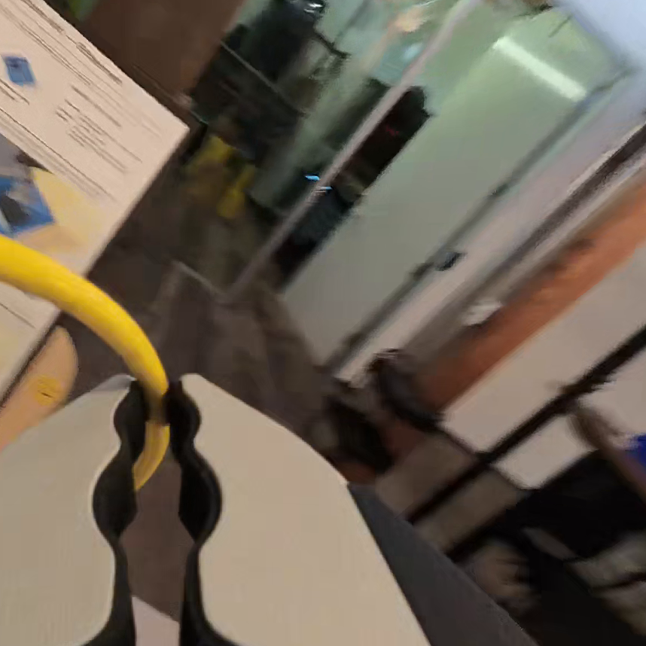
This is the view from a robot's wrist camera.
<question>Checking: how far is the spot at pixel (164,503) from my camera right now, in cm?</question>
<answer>Around 204.9 cm.</answer>
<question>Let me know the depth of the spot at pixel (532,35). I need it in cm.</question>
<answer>453.6 cm.</answer>
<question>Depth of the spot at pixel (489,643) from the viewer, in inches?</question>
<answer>The camera is 2.9 in from the spot at pixel (489,643).</answer>
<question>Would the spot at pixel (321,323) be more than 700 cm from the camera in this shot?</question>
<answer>No.</answer>
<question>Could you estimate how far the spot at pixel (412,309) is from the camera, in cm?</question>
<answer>Looks like 444.3 cm.</answer>
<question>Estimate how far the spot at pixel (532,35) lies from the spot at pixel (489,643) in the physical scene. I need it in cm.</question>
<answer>Roughly 492.5 cm.</answer>
